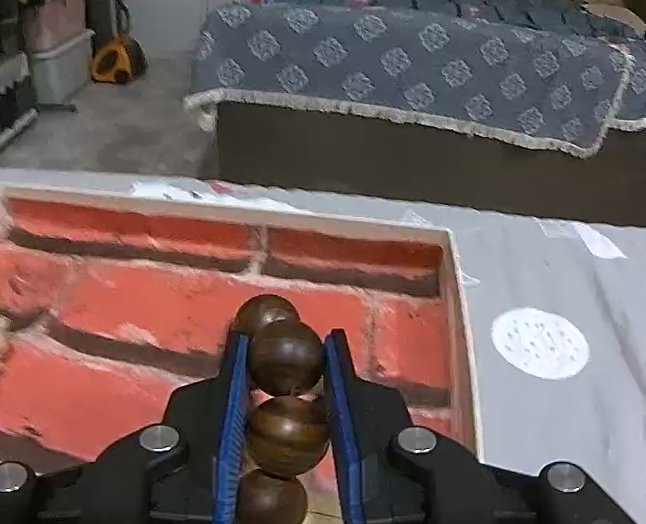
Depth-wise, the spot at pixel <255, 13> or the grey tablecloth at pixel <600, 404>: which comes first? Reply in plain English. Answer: Looks like the grey tablecloth at pixel <600, 404>.
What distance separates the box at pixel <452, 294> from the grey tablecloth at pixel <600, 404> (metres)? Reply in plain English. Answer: Roughly 0.11m in a straight line.
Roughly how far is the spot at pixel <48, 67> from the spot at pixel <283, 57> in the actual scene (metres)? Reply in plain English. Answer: Best guess: 1.79m.
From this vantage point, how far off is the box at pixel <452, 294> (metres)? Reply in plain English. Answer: About 0.27m.
